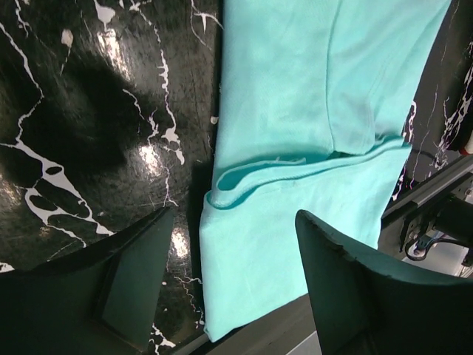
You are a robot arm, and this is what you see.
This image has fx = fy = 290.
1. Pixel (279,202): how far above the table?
It's 0.7 in up.
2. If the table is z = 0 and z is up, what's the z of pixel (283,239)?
Its height is 0.7 in.
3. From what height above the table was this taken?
The camera is at 6.5 in.
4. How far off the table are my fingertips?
The tips are 2.4 in up.
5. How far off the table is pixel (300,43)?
Its height is 0.6 in.
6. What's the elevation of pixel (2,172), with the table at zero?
Its height is 0.0 in.
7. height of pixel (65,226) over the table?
It's 0.0 in up.
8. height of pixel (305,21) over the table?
It's 0.6 in up.
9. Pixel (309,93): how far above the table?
It's 0.6 in up.
